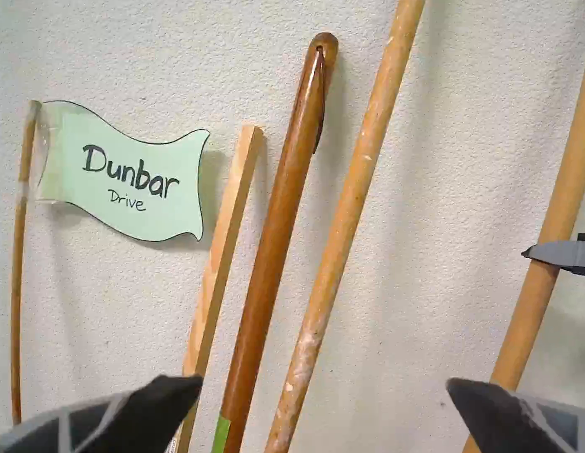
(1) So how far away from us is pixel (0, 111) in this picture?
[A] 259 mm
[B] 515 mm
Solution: B
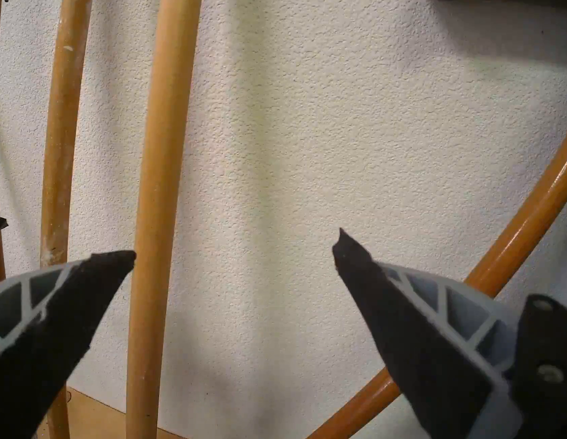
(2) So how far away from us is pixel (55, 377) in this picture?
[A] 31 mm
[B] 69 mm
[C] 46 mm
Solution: B
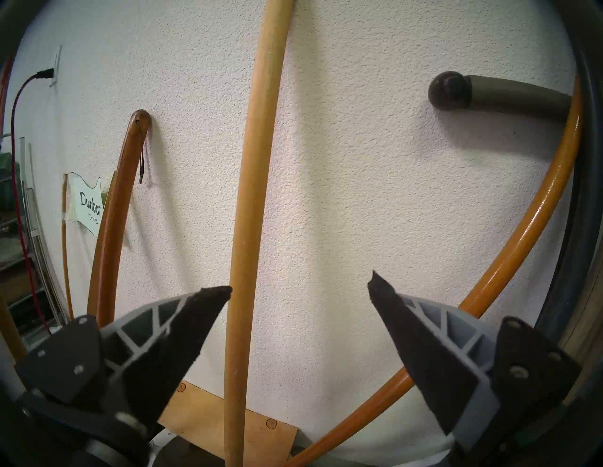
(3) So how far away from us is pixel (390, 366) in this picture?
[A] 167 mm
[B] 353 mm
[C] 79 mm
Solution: B
